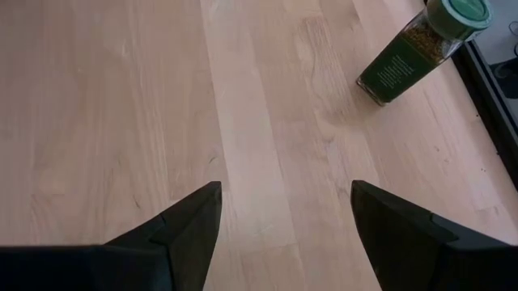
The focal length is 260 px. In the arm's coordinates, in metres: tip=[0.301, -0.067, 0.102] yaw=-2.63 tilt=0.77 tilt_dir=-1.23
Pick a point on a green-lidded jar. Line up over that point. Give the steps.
Green-lidded jar: at (421, 48)
Spot straight below the gripper: (250, 223)
Gap right in the image ≈ 0.125 m
Gap up in the image ≈ 0.129 m
Image right, in the arm's axes = (cos(yaw), sin(yaw)) = (cos(-2.63), sin(-2.63)) = (-0.872, -0.490)
Image up, in the arm's axes = (-sin(yaw), cos(yaw)) = (0.490, -0.872)
Move = gap right × image right + gap up × image up = 0.125 × (-0.872, -0.490) + 0.129 × (0.490, -0.872) = (-0.046, -0.174) m
Target = tip + move = (0.301, -0.067) + (-0.046, -0.174) = (0.255, -0.241) m
Length of the move = √((-0.046)² + (-0.174)²) = 0.180 m
Lined up to begin with (within 0.02 m)? 0.180 ≥ 0.02, so no
